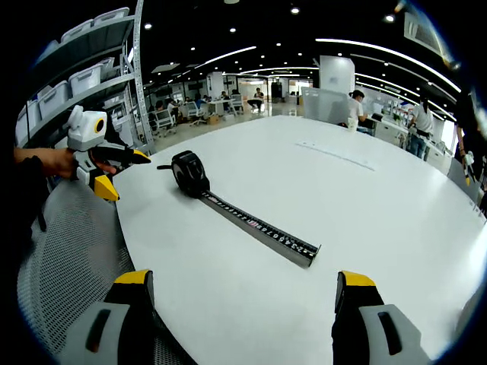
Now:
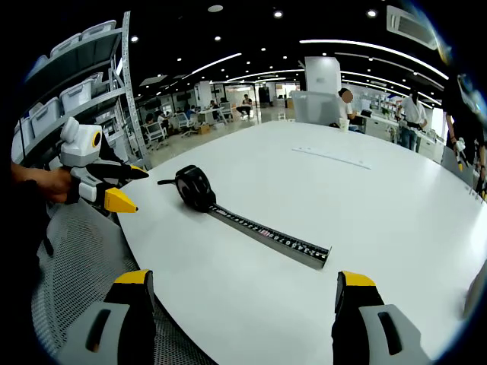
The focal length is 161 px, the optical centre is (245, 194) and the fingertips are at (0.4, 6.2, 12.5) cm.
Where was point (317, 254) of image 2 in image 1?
[305, 251]
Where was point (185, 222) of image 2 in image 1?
[176, 207]
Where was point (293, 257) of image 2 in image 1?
[279, 251]
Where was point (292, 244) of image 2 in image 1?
[280, 238]
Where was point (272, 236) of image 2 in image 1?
[259, 227]
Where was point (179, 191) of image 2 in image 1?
[175, 176]
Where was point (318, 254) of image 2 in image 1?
[306, 251]
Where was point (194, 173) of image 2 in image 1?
[189, 158]
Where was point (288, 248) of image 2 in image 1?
[275, 241]
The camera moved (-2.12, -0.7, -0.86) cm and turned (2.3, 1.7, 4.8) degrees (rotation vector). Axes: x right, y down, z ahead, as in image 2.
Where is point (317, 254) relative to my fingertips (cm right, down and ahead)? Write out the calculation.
In image 1: (305, 251)
Lens distortion: too large to triangulate
Depth ≈ 19.0 cm
Right of the camera ≈ 9.6 cm
Down from the camera ≈ 8.1 cm
From the fingertips = (right, down, depth) - fingertips = (9.6, 8.1, 19.0) - (0.4, 6.2, 12.5) = (9.2, 1.9, 6.5) cm
Would closing now pinch that exact spot? no
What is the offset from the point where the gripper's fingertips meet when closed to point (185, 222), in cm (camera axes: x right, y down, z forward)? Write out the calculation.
In image 1: (176, 207)
Lens distortion: too large to triangulate
Depth ≈ 29.7 cm
Right of the camera ≈ -11.9 cm
Down from the camera ≈ 5.5 cm
From the fingertips = (right, down, depth) - fingertips = (-11.9, 5.5, 29.7) - (0.4, 6.2, 12.5) = (-12.3, -0.7, 17.2) cm
Would closing now pinch that exact spot? no
